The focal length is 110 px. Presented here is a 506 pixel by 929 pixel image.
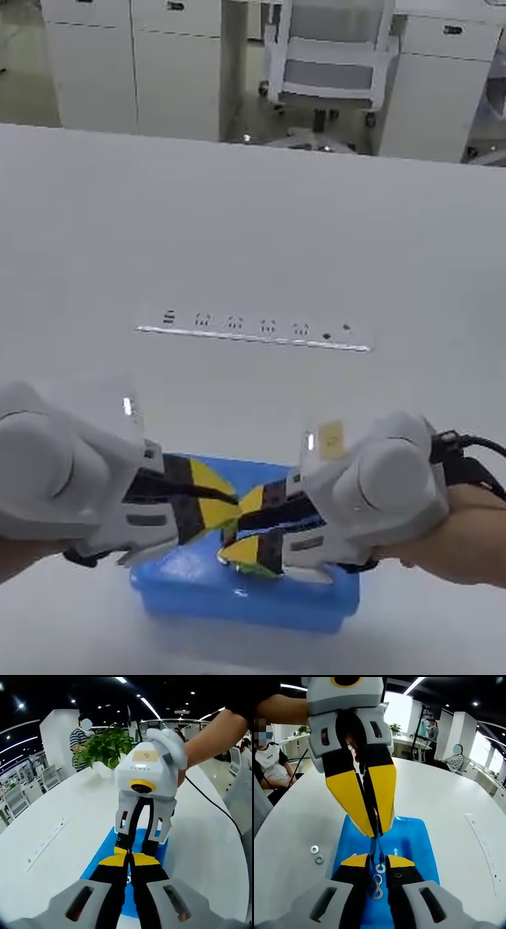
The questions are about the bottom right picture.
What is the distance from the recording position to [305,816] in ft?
0.656

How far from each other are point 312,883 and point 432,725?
2.030 meters

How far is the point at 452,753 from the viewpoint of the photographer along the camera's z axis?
10.052ft

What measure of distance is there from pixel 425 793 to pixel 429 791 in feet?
0.097

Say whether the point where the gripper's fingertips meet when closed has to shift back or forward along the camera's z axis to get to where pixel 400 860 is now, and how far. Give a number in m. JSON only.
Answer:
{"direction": "back", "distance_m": 0.034}

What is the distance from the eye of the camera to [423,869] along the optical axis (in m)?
0.127

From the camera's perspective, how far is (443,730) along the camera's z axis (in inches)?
119.65

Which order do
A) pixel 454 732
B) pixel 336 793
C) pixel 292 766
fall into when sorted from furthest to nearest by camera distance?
pixel 454 732 > pixel 292 766 > pixel 336 793

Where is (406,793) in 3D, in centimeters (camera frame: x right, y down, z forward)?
(8.1, -2.9, 32.7)

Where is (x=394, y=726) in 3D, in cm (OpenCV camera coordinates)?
(38.8, -203.2, 242.7)

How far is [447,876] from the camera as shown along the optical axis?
14.0 centimetres

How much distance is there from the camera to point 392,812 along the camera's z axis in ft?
0.249

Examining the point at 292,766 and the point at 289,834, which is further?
the point at 292,766

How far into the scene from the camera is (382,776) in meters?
0.076

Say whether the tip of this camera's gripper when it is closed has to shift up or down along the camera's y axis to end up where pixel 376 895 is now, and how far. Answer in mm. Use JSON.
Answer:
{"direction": "down", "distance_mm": 61}

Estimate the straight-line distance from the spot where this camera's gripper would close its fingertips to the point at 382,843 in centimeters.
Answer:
5.9

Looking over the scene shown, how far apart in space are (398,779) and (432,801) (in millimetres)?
147

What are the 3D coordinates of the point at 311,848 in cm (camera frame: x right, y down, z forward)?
(-11.6, 7.6, 15.0)

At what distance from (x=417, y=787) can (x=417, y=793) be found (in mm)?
46

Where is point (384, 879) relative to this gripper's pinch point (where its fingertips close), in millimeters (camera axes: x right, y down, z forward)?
(4, 46, 10)

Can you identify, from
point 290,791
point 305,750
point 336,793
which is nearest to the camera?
point 336,793

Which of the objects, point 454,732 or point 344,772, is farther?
point 454,732

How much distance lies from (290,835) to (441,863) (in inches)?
11.57

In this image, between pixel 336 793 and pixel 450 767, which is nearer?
pixel 336 793

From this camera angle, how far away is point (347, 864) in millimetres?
79

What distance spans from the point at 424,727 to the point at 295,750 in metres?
3.514

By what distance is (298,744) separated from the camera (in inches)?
89.51
